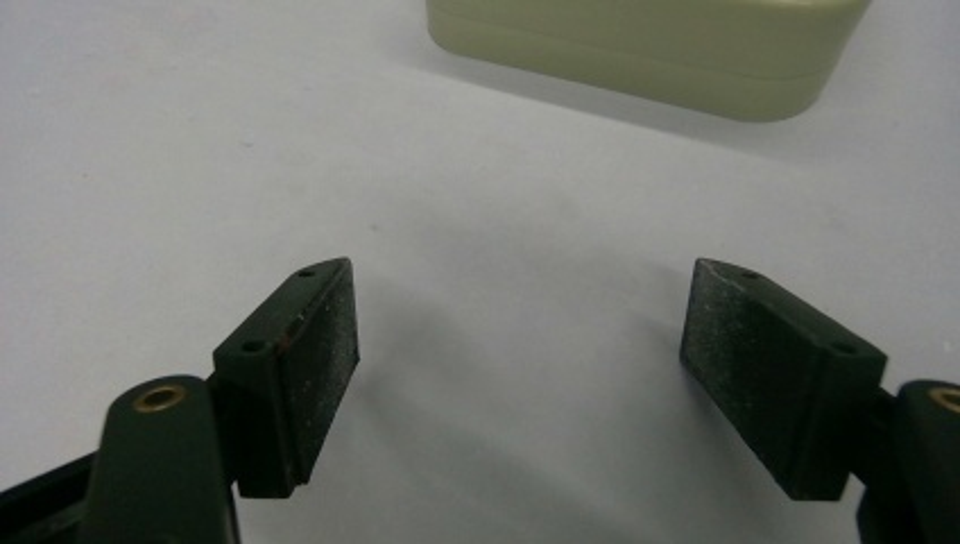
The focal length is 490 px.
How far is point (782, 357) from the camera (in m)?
0.07
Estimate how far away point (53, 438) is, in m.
0.11
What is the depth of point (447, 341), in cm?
11.0
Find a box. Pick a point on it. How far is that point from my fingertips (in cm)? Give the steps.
Where the fingertips would meet: pixel (517, 309), depth ≈ 11.2 cm
Box: pixel (646, 53), depth ≈ 13.1 cm
Forward = object depth − fingertip depth = 13.1 − 11.2 = 1.9 cm
Right of the fingertips ≈ 3.6 cm
Down from the fingertips ≈ -6.7 cm
Distance = √(forward² + right² + down²) = √(1.9² + 3.6² + (-6.7)²) = 7.8 cm
